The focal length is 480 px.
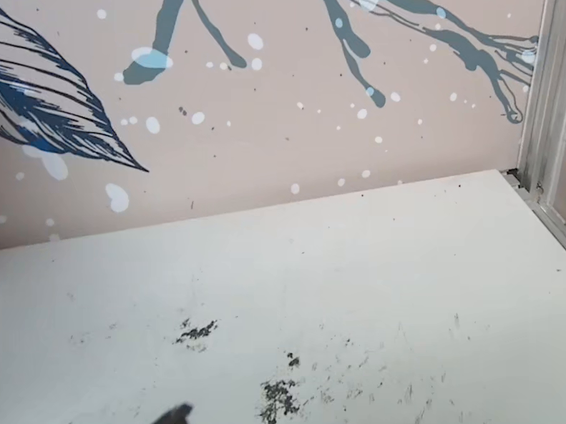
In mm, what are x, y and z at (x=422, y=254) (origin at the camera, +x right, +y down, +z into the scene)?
(131, 38, 442)

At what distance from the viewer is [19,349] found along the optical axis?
423mm

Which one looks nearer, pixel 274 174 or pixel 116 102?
pixel 116 102

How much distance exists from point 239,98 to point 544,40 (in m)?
0.325

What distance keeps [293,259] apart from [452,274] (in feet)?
0.474

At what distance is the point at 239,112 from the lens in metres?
0.497

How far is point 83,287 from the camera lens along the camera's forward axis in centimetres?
46.7

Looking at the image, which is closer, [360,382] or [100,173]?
[360,382]

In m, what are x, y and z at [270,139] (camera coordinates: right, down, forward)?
(-0.007, -0.070, 0.515)

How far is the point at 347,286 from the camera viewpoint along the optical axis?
42.8 cm

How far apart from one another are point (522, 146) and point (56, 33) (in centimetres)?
47.3

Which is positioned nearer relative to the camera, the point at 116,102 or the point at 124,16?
the point at 124,16

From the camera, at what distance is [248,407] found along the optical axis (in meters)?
0.358

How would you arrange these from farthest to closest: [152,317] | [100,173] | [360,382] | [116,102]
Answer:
[100,173] → [116,102] → [152,317] → [360,382]

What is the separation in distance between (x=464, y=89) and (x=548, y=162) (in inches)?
5.48

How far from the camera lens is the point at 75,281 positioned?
474mm

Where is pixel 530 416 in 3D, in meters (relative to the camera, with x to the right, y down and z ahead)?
(0.167, 0.132, 0.310)

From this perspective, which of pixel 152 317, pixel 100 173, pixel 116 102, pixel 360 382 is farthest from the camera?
pixel 100 173

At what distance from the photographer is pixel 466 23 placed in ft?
1.492

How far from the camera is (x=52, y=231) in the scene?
21.04 inches

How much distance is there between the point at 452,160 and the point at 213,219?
0.267m

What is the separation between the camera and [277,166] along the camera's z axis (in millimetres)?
531

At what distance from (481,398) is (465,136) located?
29.6 cm
